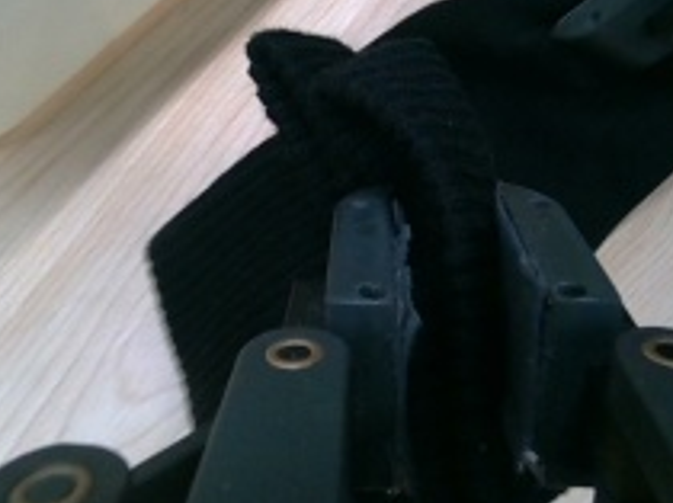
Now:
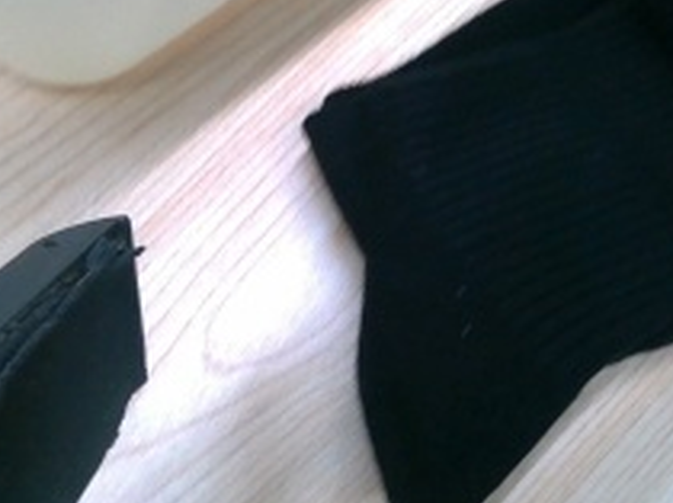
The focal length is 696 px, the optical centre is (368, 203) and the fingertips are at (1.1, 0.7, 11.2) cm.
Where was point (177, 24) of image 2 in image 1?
[56, 77]
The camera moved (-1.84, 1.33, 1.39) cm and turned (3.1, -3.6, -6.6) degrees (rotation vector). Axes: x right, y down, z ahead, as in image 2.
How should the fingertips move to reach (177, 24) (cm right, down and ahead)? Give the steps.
In image 1: (56, 77)
Lens distortion: small
With the camera's turn undone = (56, 77) rotated by (-3.1, 3.6, 6.6) degrees = (123, 87)
Parallax in y = 87 - 24 = 63 px
Pixels from centre = 87 - 203 = -116 px
Depth = (focal length * move down - pixels from centre * move ahead) / parallax = (696 * 1.33 - (-116) * 1.39) / 63 = (925.68 - (-161.24)) / 63 = 1086.92 / 63 = 17.3 cm
Right of the camera = (x - centre x) * depth / focal length = (177 - 368) * 17.3 / 696 = -4.7 cm
Down from the camera = (y - centre y) * depth / focal length = (24 - 203) * 17.3 / 696 = -4.4 cm
From the fingertips = (right, down, depth) - fingertips = (-4.7, -4.4, 17.3) - (1.1, 0.7, 11.2) = (-5.8, -5.1, 6.1) cm
Between the fingers? no
